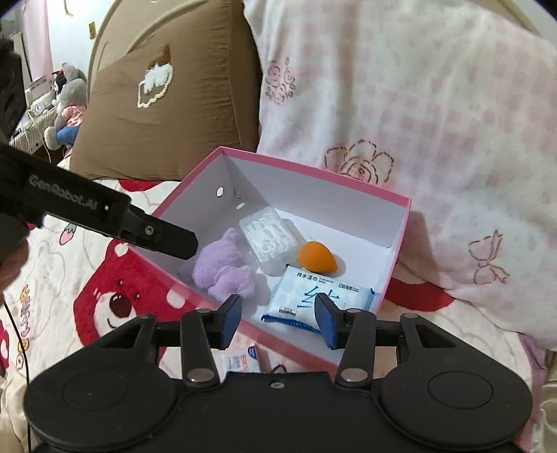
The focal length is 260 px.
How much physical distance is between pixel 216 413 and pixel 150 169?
544mm

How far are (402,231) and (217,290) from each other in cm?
22.8

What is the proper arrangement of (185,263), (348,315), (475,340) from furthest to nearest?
1. (185,263)
2. (475,340)
3. (348,315)

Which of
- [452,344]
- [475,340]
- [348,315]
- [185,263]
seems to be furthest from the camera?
[185,263]

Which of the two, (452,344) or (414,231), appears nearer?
(452,344)

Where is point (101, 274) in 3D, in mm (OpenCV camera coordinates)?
(-312, 58, 384)

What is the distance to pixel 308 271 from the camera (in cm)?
33.4

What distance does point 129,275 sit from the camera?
376mm

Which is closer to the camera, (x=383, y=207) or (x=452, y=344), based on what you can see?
(x=452, y=344)

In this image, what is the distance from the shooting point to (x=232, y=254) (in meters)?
0.34

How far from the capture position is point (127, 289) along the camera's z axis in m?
0.36

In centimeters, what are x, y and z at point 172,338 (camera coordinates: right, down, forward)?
(-3.8, 3.5, 8.4)

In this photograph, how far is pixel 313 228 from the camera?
0.39 meters

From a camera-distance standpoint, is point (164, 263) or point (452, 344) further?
point (164, 263)

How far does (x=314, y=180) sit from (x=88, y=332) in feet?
1.35

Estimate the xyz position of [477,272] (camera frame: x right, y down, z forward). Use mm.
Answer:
(247, 37, 247)

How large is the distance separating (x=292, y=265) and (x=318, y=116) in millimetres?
203

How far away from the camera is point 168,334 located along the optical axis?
83mm

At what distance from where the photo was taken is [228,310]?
0.11m

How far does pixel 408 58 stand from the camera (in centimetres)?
20.4

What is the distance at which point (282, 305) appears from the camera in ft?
1.00

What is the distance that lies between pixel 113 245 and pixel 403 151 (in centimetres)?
49.9

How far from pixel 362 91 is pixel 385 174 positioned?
0.352 ft
